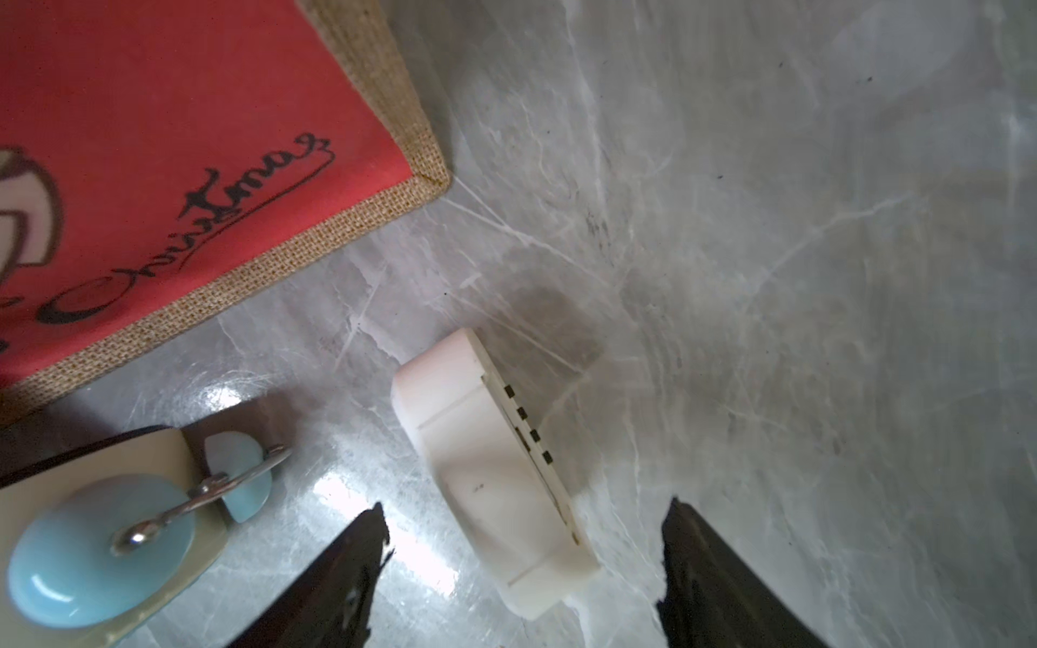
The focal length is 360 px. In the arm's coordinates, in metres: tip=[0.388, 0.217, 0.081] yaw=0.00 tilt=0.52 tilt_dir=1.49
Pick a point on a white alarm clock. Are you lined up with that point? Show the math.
White alarm clock: pixel (487, 471)
Spot straight below the gripper: (515, 502)
Offset right in the image ~ -0.008 m
Offset up in the image ~ 0.009 m
Image right, in the arm's axes = (cos(yaw), sin(yaw)) = (cos(0.00), sin(0.00)) = (1.000, 0.000)
Image up, in the arm's axes = (-sin(yaw), cos(yaw)) = (0.000, 1.000)
Move = offset right * image right + offset up * image up = -0.008 * (1.000, 0.000) + 0.009 * (0.000, 1.000) = (-0.008, 0.009) m
Goal = tip + move = (0.388, 0.217) + (-0.008, 0.009) = (0.380, 0.226) m
Length of the move = sqrt((-0.008)**2 + 0.009**2) = 0.012 m
Lined up (within 0.02 m)? 0.012 < 0.02, so yes
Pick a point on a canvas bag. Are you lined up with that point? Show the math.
Canvas bag: pixel (196, 140)
Spot straight below the gripper: (515, 502)
Offset right in the image ~ -0.080 m
Offset up in the image ~ 0.092 m
Image right, in the arm's axes = (cos(yaw), sin(yaw)) = (cos(0.00), sin(0.00)) = (1.000, 0.000)
Image up, in the arm's axes = (-sin(yaw), cos(yaw)) = (0.000, 1.000)
Move = offset right * image right + offset up * image up = -0.080 * (1.000, 0.000) + 0.092 * (0.000, 1.000) = (-0.080, 0.092) m
Goal = tip + move = (0.388, 0.217) + (-0.080, 0.092) = (0.308, 0.309) m
Length of the move = sqrt((-0.080)**2 + 0.092**2) = 0.122 m
Lined up (within 0.02 m)? 0.122 >= 0.02, so no
